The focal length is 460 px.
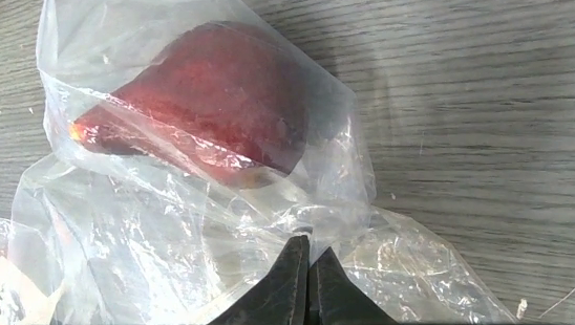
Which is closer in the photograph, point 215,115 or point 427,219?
point 215,115

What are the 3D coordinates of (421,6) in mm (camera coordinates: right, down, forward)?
(35, -41, 120)

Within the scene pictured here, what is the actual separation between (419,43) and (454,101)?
0.019m

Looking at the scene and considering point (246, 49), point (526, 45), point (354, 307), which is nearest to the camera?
point (354, 307)

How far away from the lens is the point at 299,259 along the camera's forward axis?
0.119 metres

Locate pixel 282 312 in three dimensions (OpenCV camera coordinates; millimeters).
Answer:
(-1, 28, 84)

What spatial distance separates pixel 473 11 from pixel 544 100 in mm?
29

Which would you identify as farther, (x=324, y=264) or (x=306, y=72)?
(x=306, y=72)

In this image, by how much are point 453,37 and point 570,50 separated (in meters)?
0.028

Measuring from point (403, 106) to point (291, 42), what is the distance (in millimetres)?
41

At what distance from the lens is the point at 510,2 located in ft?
0.354

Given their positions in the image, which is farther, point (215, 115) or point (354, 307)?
point (215, 115)

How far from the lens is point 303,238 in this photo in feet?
0.465

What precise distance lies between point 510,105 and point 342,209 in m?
0.057

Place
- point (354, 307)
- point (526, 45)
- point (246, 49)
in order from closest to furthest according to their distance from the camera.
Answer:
point (354, 307)
point (526, 45)
point (246, 49)

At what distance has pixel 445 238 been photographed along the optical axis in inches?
5.61

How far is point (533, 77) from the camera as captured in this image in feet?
0.364

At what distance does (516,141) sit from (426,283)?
0.055 metres

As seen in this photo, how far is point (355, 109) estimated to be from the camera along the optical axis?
142mm

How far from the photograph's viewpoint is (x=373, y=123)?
14.1 cm

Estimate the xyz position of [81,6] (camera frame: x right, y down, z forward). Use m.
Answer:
(-0.075, -0.057, 0.175)

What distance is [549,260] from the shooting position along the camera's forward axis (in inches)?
4.96

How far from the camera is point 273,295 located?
94 millimetres
